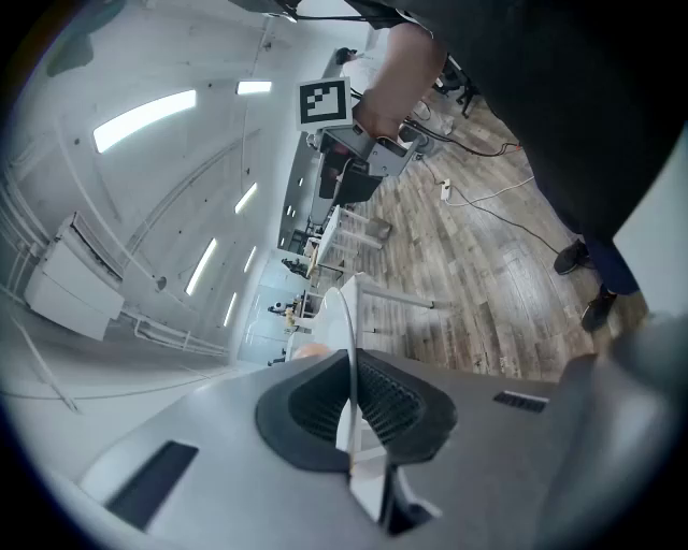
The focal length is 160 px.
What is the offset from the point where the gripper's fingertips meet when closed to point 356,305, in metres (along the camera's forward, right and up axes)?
(0.750, 0.046, -0.120)

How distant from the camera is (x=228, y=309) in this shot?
4668 millimetres

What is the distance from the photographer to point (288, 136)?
362.2 cm

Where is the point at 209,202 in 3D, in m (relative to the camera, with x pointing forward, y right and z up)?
(2.959, -3.225, 1.675)

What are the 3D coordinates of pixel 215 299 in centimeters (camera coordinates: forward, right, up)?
(462.9, -446.4, -88.1)

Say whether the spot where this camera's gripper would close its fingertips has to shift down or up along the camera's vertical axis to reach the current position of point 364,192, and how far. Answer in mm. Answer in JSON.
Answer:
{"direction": "up", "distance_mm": 180}

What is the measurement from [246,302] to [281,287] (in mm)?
1373

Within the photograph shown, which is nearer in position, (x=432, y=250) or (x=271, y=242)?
(x=432, y=250)

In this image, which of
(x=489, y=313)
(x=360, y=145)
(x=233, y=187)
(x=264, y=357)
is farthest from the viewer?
(x=264, y=357)

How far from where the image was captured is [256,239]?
5636mm

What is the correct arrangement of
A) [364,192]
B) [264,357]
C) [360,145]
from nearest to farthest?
1. [360,145]
2. [364,192]
3. [264,357]

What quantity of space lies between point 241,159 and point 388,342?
207.30 inches

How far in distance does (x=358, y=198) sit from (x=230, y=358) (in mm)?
6722

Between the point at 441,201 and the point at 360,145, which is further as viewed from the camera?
the point at 441,201

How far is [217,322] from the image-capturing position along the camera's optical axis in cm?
453.0

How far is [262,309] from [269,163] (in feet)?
16.093

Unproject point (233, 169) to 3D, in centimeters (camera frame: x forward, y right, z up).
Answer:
(329.3, -293.2, 272.8)

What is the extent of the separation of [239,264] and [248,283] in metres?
0.755

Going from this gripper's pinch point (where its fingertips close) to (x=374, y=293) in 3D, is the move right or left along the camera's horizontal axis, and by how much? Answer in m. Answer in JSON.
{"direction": "right", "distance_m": 0.176}

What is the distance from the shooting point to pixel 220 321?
4588 millimetres

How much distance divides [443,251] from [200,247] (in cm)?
489.8

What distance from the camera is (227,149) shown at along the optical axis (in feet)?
8.236

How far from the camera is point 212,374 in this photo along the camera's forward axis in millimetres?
2328

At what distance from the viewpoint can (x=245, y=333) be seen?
5.061 metres

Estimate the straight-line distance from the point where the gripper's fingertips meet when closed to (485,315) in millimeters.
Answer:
1119

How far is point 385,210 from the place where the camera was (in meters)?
2.471

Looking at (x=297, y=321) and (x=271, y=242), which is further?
(x=271, y=242)
